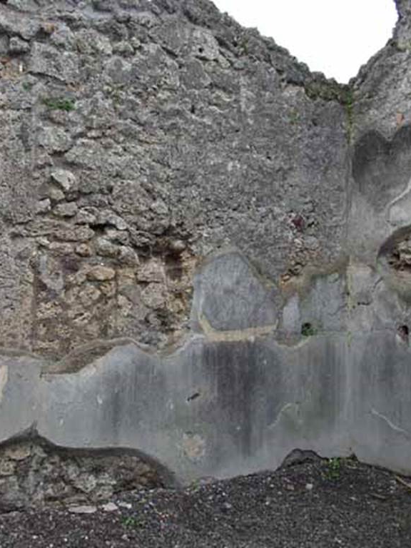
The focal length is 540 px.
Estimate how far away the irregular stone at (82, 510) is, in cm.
255.7
